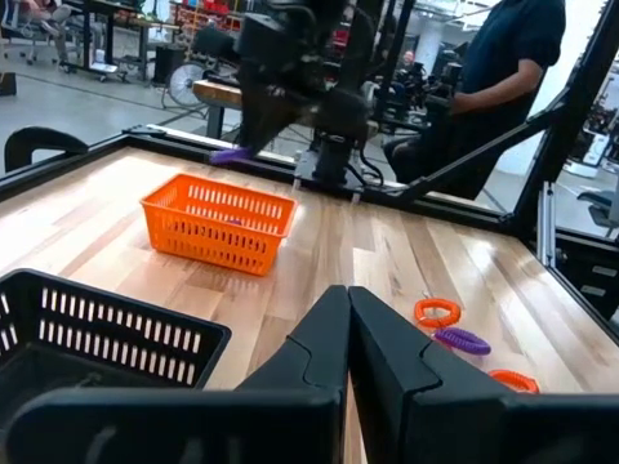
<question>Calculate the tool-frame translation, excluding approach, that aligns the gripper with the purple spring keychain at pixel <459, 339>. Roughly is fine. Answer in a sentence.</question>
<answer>To line the gripper up with the purple spring keychain at pixel <459, 339> in its own frame, it should move 5 inches to the right and 7 inches down.</answer>
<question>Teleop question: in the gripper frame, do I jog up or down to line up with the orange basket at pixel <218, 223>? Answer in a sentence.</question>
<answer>For pointing at the orange basket at pixel <218, 223>, the required vertical shift in the gripper's own frame is down.</answer>
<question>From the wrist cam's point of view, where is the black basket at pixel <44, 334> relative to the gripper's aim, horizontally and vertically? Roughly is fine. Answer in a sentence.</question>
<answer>You'd go 8 inches to the left and 4 inches down.</answer>
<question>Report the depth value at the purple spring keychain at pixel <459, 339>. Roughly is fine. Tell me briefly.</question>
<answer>About 16 inches.</answer>
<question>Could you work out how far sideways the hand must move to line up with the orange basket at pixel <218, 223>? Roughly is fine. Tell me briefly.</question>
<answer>Roughly 4 inches to the left.</answer>
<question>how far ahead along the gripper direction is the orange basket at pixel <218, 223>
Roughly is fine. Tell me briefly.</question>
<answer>12 inches from the fingertips.</answer>
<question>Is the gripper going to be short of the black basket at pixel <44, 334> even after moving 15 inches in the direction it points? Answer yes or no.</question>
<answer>no</answer>
